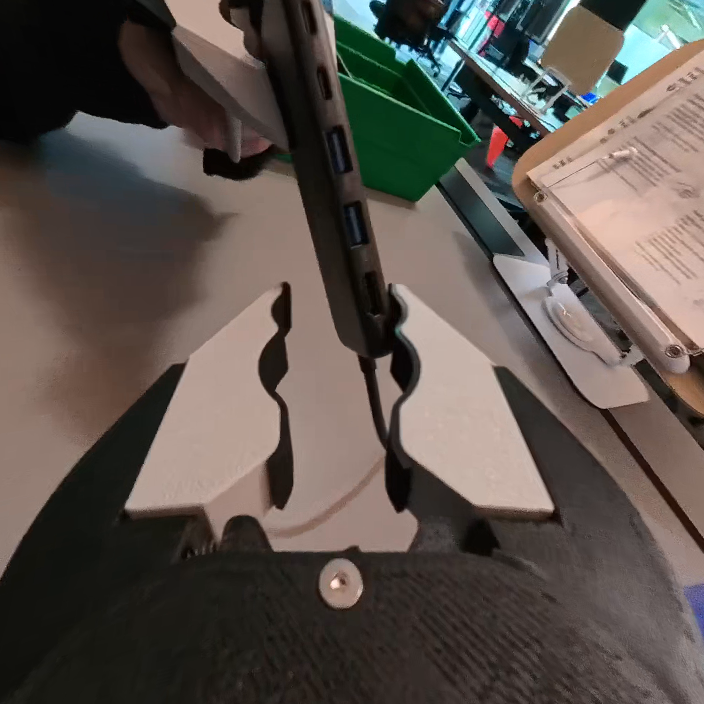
Along the camera's viewing axis, the point at (692,366) is 32.9 centimeters out.
The depth of the point at (703,134) is 35.0 centimeters.
The camera sees the point at (49,32) at a depth of 19.1 centimeters.
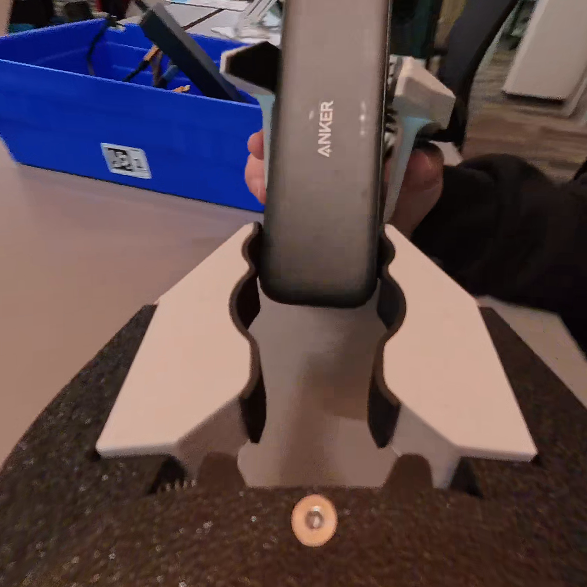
Along the camera's viewing axis, the point at (68,390) is 7.7 centimeters out.
The depth of the point at (254,251) is 12.5 centimeters.
The camera sees the point at (174,412) at a depth of 7.2 centimeters.
